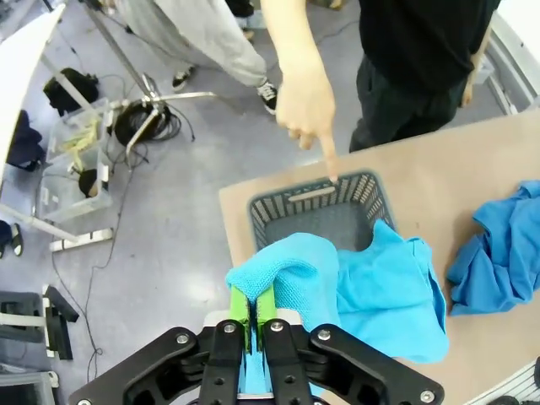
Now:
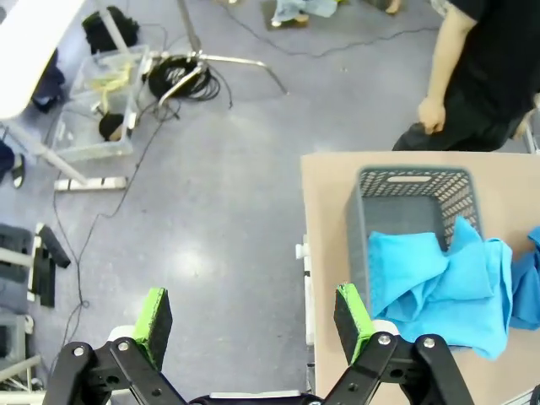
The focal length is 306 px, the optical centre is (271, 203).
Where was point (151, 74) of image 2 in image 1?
[116, 125]
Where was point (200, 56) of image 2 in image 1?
[154, 99]
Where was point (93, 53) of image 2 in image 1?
[61, 115]
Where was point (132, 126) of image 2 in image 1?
[106, 179]
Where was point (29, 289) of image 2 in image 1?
[48, 347]
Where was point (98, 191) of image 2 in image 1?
[89, 245]
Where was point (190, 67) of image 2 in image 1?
[148, 111]
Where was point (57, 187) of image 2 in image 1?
[53, 249]
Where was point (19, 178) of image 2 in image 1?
[19, 246]
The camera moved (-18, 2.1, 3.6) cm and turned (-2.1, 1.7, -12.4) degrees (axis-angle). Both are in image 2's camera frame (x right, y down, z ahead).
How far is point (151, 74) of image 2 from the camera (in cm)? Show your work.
In image 1: (116, 125)
Lens distortion: too large to triangulate
Depth by eye ≈ 172.2 cm
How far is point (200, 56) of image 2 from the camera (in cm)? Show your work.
In image 1: (154, 99)
Lens distortion: too large to triangulate
Depth by eye ≈ 150.1 cm
